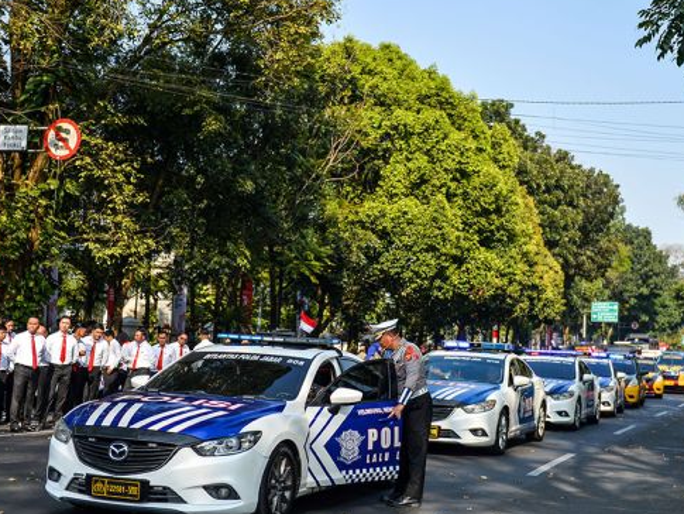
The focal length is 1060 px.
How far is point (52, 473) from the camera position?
29.2ft

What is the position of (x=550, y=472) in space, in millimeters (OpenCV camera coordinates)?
(2753, 2839, 13862)

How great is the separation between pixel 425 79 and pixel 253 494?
125ft

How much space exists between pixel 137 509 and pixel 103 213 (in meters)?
17.4

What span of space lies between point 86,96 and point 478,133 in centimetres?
2620

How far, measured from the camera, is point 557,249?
6280 centimetres

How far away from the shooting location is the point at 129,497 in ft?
27.4

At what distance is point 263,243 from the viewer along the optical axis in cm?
2937

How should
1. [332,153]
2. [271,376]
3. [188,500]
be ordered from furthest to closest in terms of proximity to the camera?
[332,153]
[271,376]
[188,500]

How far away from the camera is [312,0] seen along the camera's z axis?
85.5ft

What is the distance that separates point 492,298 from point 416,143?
813 centimetres

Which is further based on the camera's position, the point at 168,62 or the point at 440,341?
the point at 440,341

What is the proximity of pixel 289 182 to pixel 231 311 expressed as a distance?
8657mm

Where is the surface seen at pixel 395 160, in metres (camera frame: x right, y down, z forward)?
(2.16, -3.88, 42.75)

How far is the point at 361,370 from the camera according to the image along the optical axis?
36.1 feet

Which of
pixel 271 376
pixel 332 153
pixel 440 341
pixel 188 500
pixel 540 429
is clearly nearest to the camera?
pixel 188 500

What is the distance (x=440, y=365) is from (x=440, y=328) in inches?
1188

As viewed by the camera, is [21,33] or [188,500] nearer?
[188,500]

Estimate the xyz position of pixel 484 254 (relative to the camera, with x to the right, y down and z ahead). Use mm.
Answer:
(6008, -91, 44635)

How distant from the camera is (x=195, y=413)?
8.77m

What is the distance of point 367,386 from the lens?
10934mm

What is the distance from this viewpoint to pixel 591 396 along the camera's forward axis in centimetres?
2339

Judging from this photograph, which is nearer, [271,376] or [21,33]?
[271,376]
